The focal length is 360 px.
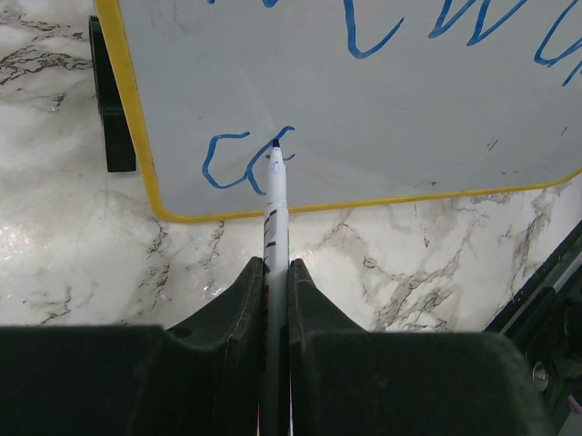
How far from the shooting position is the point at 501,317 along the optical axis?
355 millimetres

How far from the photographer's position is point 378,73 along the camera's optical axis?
0.445 feet

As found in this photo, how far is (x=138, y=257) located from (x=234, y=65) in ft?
0.38

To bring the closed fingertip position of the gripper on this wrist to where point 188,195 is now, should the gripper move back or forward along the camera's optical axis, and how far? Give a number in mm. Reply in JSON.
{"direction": "forward", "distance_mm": 26}

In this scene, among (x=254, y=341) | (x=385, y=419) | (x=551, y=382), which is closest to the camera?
(x=385, y=419)

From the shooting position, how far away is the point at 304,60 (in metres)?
0.12

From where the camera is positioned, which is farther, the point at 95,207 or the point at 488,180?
the point at 488,180

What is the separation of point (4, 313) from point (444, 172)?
0.24m

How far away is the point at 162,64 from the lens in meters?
0.11

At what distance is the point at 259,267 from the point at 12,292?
11.8 cm

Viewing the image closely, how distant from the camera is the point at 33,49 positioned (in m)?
0.17

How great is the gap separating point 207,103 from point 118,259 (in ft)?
0.33

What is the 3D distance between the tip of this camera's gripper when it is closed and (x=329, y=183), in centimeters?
6.8

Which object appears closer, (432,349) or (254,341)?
(432,349)

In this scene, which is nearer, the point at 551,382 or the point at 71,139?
the point at 71,139

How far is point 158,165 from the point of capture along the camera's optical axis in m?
0.15

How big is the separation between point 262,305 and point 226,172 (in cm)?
7.3

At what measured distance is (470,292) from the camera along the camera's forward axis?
330 mm

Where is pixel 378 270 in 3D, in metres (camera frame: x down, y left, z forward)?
(0.037, -0.066, 0.273)

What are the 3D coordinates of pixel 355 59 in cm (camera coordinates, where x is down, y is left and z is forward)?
(-5.9, -2.2, 12.7)

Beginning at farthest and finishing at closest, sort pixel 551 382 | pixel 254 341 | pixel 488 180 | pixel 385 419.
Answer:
pixel 551 382 → pixel 488 180 → pixel 254 341 → pixel 385 419

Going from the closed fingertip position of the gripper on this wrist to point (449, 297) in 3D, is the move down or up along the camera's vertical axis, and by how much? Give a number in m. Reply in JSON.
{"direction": "down", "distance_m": 0.048}

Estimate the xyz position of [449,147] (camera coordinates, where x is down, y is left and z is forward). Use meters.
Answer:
(-0.041, -0.085, 0.192)

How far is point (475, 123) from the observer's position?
0.586ft

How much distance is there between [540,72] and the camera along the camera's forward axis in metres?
0.16

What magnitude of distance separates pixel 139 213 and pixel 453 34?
0.17 metres

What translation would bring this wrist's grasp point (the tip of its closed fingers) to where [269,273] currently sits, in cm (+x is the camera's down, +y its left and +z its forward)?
(0.0, 0.2, -2.0)
